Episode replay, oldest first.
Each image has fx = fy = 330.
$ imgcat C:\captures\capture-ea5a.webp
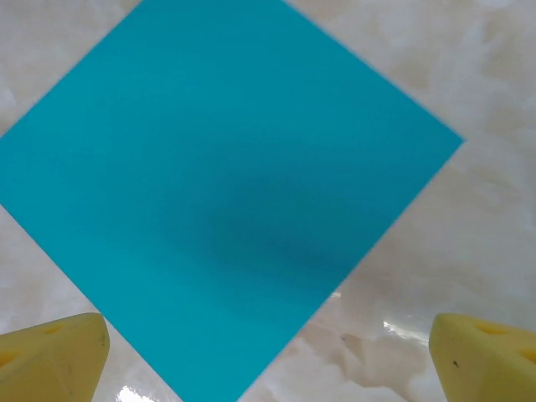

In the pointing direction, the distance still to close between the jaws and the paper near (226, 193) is 0.089 m.
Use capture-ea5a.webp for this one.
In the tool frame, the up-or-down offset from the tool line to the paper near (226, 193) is 0.003 m up.
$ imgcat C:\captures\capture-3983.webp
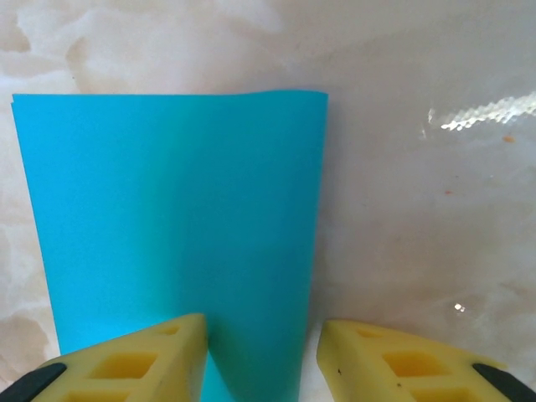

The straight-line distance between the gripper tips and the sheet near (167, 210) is 0.044 m.
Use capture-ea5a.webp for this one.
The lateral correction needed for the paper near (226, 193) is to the left.
